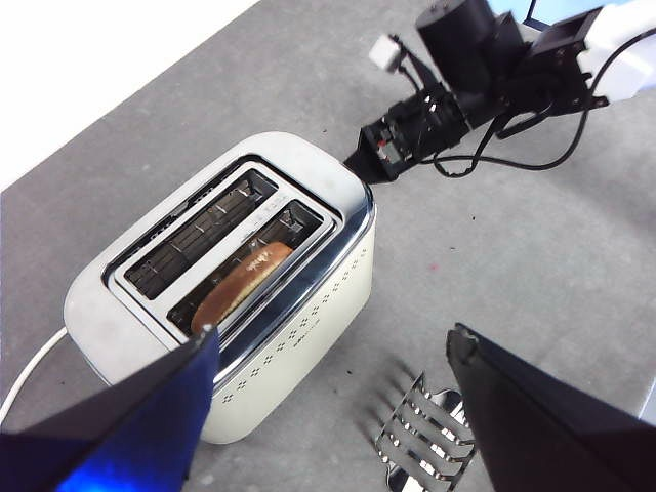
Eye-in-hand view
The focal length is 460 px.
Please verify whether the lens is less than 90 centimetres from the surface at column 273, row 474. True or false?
True.
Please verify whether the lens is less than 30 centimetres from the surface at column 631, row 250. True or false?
False.
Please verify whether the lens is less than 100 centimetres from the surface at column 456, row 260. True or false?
True.
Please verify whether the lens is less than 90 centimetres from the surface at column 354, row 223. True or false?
True.
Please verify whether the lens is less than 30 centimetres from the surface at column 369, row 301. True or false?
False.
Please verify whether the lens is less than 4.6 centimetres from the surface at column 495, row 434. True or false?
False.
